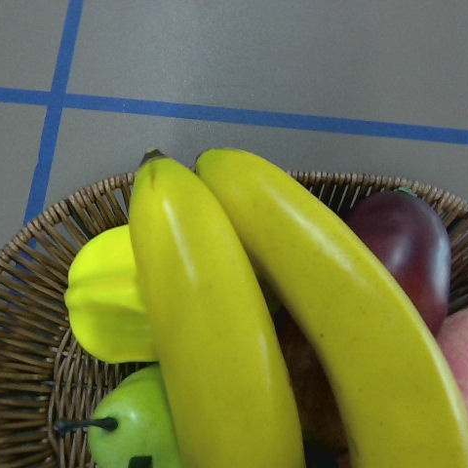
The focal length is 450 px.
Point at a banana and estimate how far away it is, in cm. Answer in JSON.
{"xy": [232, 404], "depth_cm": 12.6}
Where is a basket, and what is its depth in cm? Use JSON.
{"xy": [15, 370], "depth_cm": 23.5}
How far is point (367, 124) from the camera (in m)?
0.288
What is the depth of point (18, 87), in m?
0.294
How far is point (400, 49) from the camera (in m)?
0.300
